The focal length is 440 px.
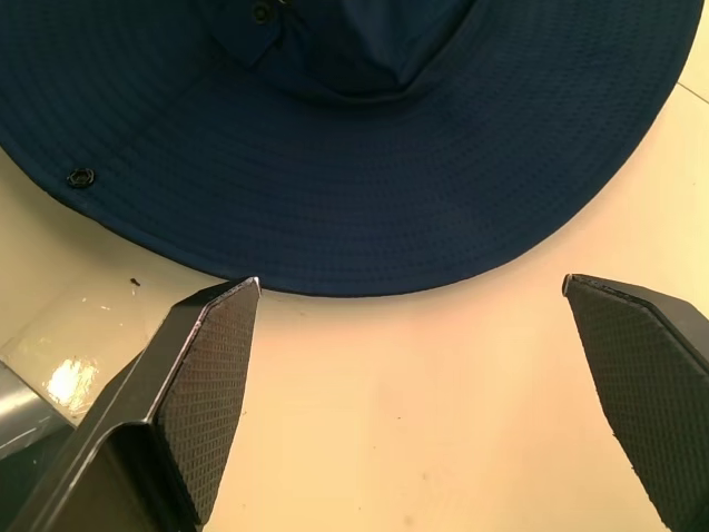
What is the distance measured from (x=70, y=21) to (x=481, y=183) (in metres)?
0.180

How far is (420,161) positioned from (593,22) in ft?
0.349

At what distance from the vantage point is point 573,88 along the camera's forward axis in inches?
7.53

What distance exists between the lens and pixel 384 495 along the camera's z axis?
15.9cm

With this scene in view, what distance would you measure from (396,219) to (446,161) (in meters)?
0.033

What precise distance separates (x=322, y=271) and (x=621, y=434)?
10.9 cm

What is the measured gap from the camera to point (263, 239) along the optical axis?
6.53 inches

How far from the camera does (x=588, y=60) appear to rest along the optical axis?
7.66 inches

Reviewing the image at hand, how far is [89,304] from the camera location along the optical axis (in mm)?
163

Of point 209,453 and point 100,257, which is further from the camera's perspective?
point 100,257

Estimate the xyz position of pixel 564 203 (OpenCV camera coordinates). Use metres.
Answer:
(0.086, -0.026, 0.180)

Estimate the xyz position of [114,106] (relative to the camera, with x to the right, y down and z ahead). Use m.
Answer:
(-0.093, -0.062, 0.168)

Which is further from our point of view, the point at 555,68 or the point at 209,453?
the point at 555,68

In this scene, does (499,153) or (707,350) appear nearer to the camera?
(707,350)

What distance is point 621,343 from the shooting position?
82 mm

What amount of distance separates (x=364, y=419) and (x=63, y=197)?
138 millimetres

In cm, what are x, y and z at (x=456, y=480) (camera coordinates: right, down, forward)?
(3.8, 8.0, 16.4)

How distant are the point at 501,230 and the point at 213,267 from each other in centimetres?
11.2

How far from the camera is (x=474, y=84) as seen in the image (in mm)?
186

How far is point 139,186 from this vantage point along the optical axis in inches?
6.44

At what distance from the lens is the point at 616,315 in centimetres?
8.3
